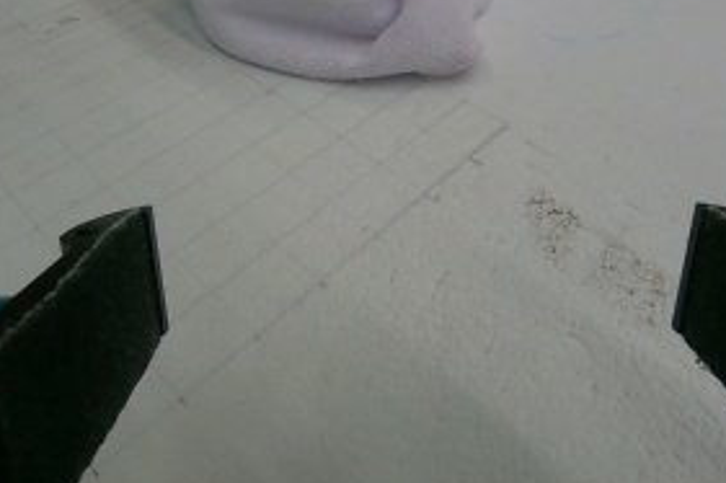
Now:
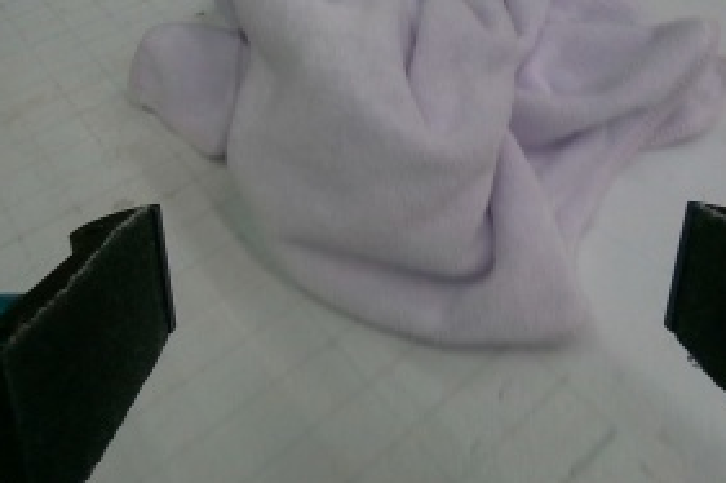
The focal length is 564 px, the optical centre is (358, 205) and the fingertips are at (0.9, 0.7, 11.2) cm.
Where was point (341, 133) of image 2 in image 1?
out of view
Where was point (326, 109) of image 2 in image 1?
out of view
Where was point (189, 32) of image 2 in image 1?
out of view
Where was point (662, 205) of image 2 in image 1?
out of view
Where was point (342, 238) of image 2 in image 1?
out of view
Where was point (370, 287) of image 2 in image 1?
[300, 46]
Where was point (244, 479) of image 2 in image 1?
[200, 176]
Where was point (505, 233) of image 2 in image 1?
out of view
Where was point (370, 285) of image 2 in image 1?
[300, 44]
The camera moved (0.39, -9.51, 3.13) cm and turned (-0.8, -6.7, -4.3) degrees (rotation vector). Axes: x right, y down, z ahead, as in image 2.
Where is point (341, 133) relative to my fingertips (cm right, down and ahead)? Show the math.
Match in image 1: out of view, so can't triangulate
Depth ≈ 17.6 cm
Right of the camera = (x − centre x) × depth ÷ focal length = (341 − 358) × 17.6 ÷ 564 = -0.5 cm
Down from the camera = (y − centre y) × depth ÷ focal length = (133 − 205) × 17.6 ÷ 564 = -2.2 cm
From the fingertips = (right, down, depth) − fingertips = (-0.5, -2.2, 17.6) − (0.9, 0.7, 11.2) = (-1.4, -2.9, 6.4) cm
Between the fingers? no
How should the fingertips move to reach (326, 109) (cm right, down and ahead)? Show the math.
Match in image 1: out of view, so can't triangulate
Depth ≈ 17.6 cm
Right of the camera = (x − centre x) × depth ÷ focal length = (326 − 358) × 17.6 ÷ 564 = -1.0 cm
Down from the camera = (y − centre y) × depth ÷ focal length = (109 − 205) × 17.6 ÷ 564 = -3.0 cm
From the fingertips = (right, down, depth) − fingertips = (-1.0, -3.0, 17.6) − (0.9, 0.7, 11.2) = (-1.9, -3.7, 6.4) cm
Between the fingers? no
